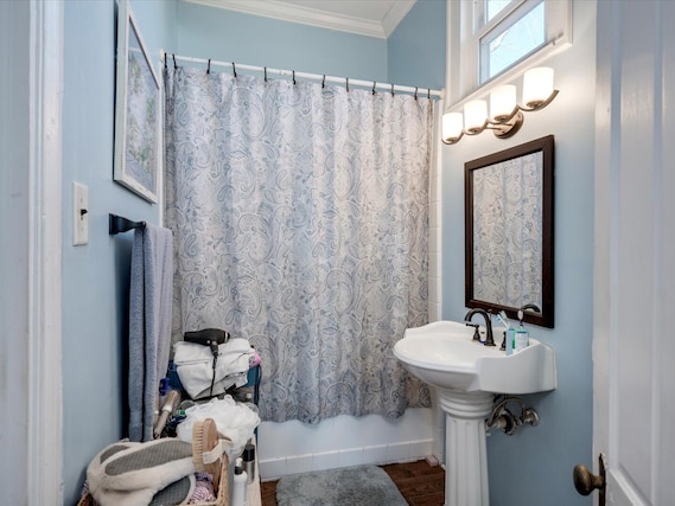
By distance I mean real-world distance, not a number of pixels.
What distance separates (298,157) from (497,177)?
1.01 metres

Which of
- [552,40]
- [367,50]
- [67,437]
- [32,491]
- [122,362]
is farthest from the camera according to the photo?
[367,50]

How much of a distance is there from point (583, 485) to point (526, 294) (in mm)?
977

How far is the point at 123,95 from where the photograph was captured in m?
1.02

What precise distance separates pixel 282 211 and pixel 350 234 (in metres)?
0.39

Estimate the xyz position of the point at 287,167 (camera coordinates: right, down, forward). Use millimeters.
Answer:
(-260, -451, 1999)

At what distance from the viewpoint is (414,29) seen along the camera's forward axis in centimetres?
238

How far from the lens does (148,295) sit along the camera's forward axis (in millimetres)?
1064

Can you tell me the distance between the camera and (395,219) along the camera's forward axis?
213 cm

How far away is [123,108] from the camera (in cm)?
102

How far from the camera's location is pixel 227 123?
1.93m

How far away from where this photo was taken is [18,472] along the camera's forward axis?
59 cm

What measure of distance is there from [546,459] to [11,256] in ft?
5.74

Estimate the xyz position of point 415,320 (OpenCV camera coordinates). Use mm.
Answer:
(459, 395, 2180)

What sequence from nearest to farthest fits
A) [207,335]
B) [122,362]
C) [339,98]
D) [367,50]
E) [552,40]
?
1. [122,362]
2. [552,40]
3. [207,335]
4. [339,98]
5. [367,50]

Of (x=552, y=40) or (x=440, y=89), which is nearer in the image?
(x=552, y=40)

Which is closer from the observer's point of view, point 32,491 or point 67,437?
point 32,491

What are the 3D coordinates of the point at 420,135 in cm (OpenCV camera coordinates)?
(48, -68, 215)

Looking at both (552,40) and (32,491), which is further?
(552,40)

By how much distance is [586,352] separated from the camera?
4.05ft

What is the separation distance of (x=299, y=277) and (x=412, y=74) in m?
1.54

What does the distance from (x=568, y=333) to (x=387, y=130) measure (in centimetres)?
137

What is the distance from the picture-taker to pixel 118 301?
3.48 ft
